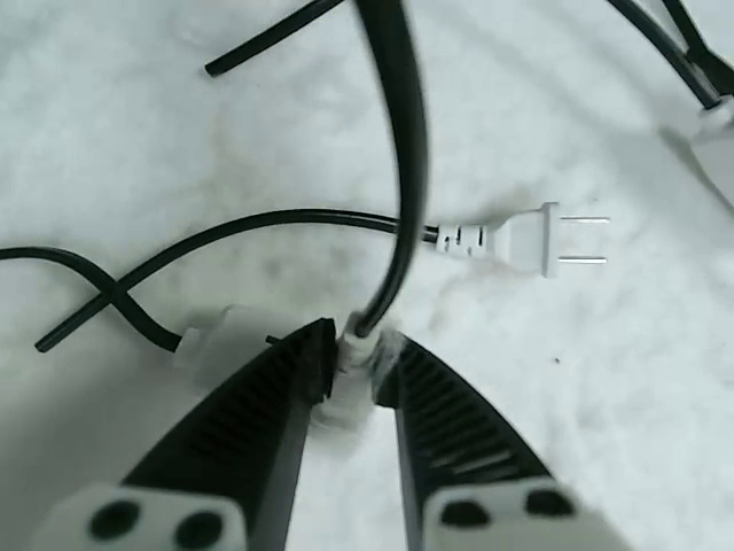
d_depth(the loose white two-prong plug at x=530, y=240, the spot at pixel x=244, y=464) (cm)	6.7
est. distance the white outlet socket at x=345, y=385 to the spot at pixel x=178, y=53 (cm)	10.6
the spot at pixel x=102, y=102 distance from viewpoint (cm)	14.7
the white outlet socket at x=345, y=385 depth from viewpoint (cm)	13.1
